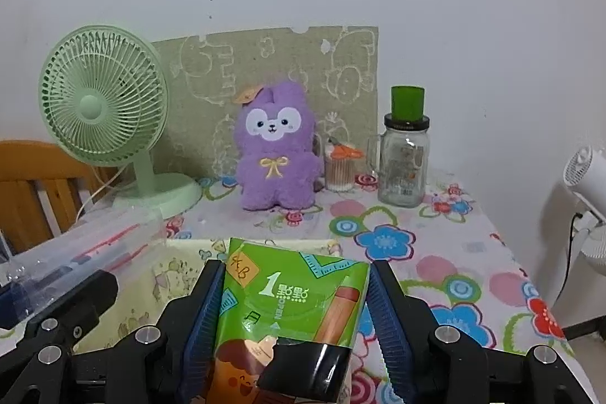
The position of the purple plush toy @ (279,168), relative to the green desk fan @ (103,83) in the camera's left/right, up/down and forward/back directions, is 9 inches to the right, 4 inches down and 5 inches forward.
Which way the green packet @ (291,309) moves to reach the green desk fan, left or right in the image: left.
Considering only the image's vertical axis, the way the green packet lies from the green desk fan is down.
toward the purple plush toy, the camera-relative depth direction for the green packet: farther
